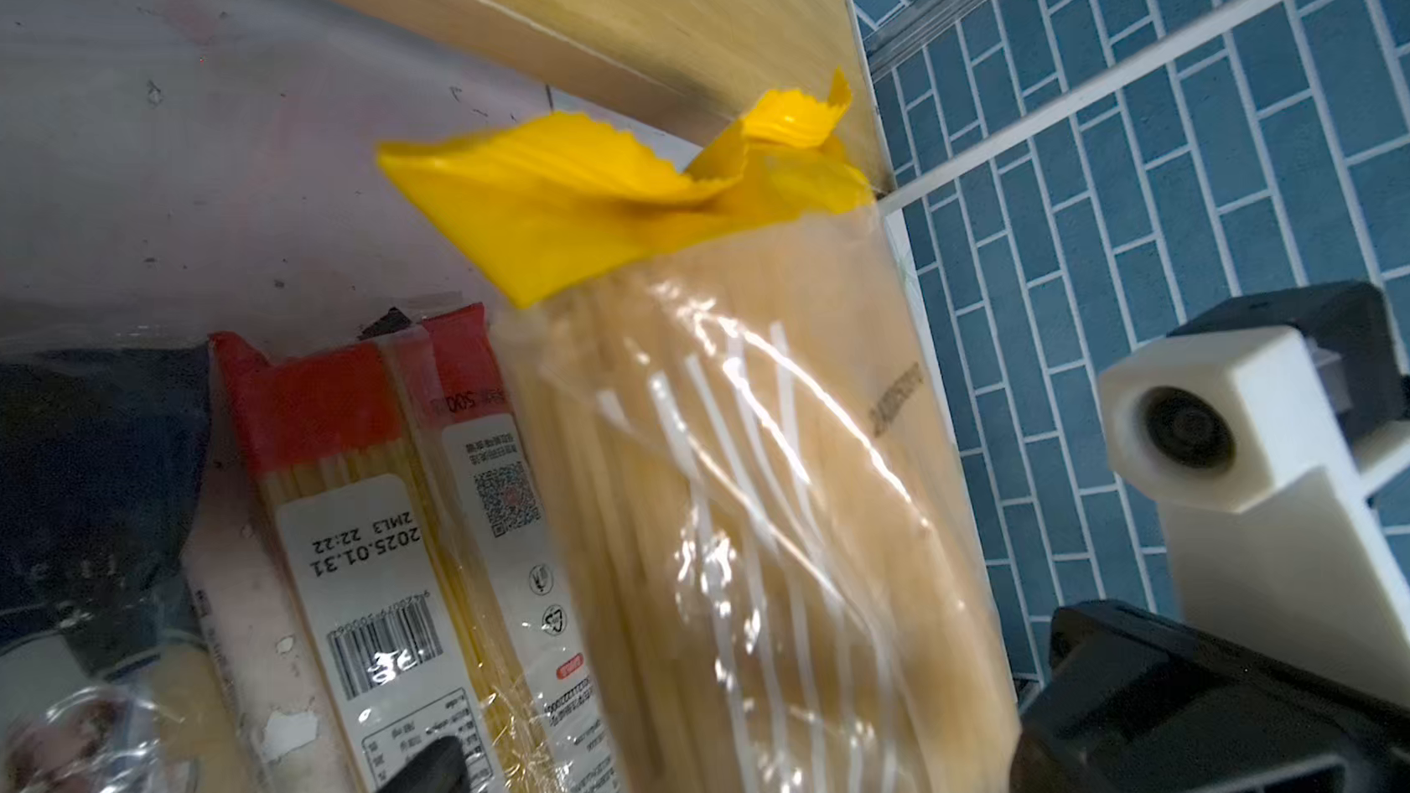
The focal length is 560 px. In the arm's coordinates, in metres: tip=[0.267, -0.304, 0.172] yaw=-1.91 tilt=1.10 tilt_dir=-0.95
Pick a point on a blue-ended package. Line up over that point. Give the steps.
Blue-ended package: pixel (100, 759)
Spot straight below the gripper: (434, 696)
Offset right in the picture ≈ -0.069 m
Offset up in the picture ≈ -0.008 m
Picture right, in the arm's axes = (cos(yaw), sin(yaw)) = (cos(-1.91), sin(-1.91)) = (-0.333, -0.943)
Picture up, in the arm's axes = (-sin(yaw), cos(yaw)) = (0.943, -0.333)
Move = offset right · picture right + offset up · picture up = -0.069 · (-0.333, -0.943) + (-0.008) · (0.943, -0.333) = (0.015, 0.068) m
New position = tip + move = (0.267, -0.304) + (0.015, 0.068) = (0.282, -0.236) m
Distance to move = √(0.015² + 0.068²) = 0.070 m
Lined up to begin with (within 0.02 m)? 0.070 ≥ 0.02, so no
